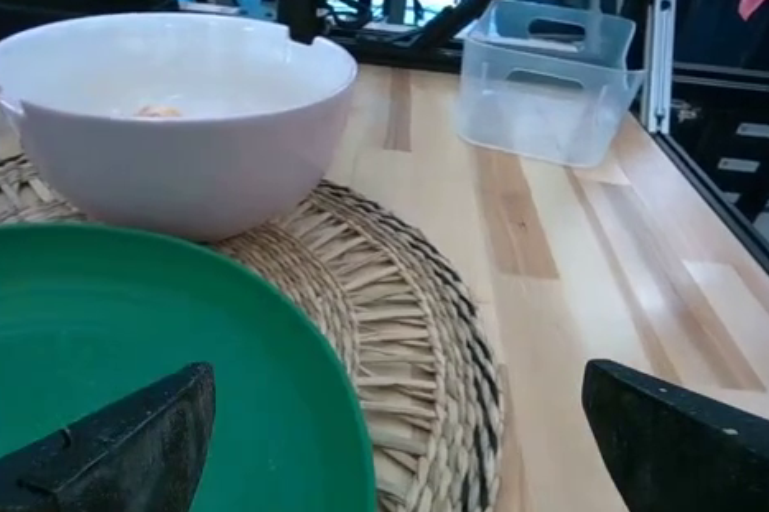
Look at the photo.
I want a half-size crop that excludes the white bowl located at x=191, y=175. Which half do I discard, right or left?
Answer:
Left
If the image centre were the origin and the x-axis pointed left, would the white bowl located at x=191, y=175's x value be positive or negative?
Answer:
Positive
